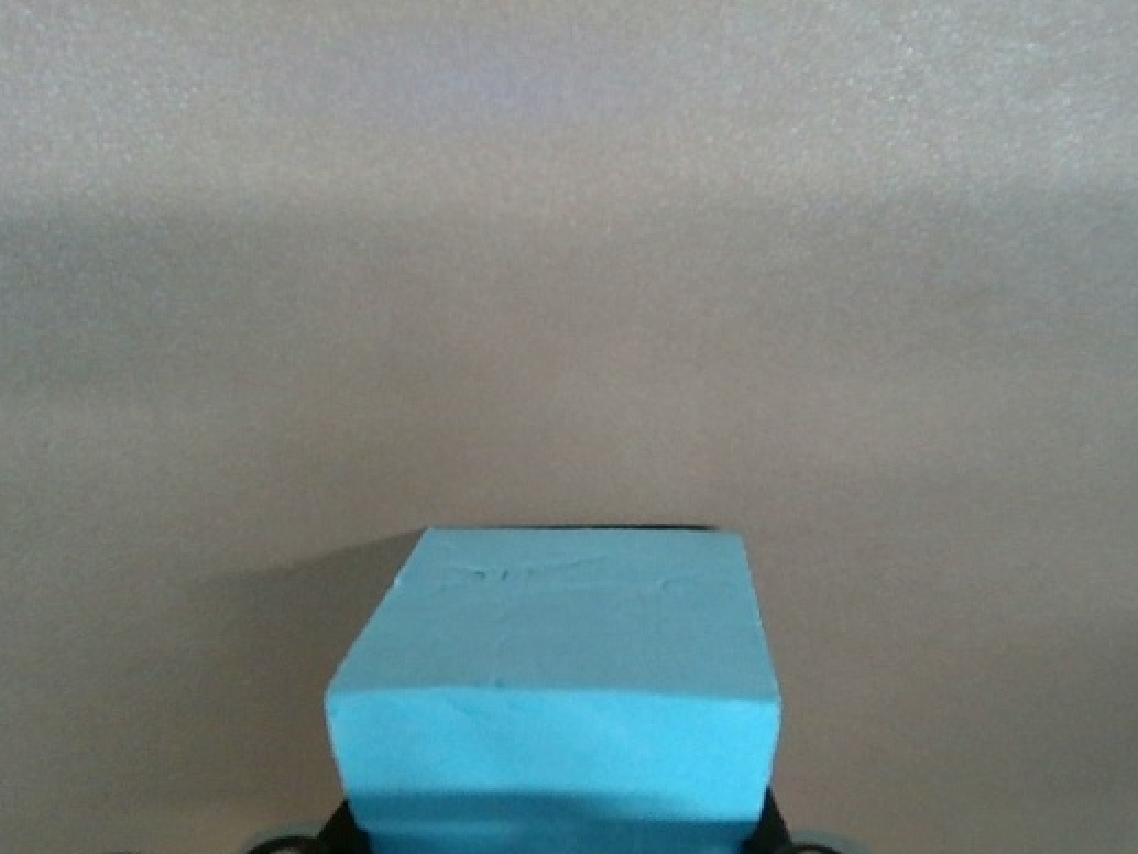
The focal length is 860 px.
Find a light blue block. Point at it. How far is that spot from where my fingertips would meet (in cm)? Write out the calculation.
Where the fingertips would meet: pixel (569, 809), depth: about 16.4 cm
Light blue block: pixel (555, 696), depth: about 11.2 cm
Forward = object depth - fingertip depth = 11.2 - 16.4 = -5.2 cm
Right of the fingertips: about 0.1 cm
Down from the fingertips: about -3.5 cm
Total distance = sqrt(forward^2 + right^2 + down^2) = sqrt((-5.2)^2 + 0.1^2 + (-3.5)^2) = 6.3 cm
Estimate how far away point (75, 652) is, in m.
0.167
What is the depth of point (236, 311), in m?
0.148
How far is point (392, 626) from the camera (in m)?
0.127
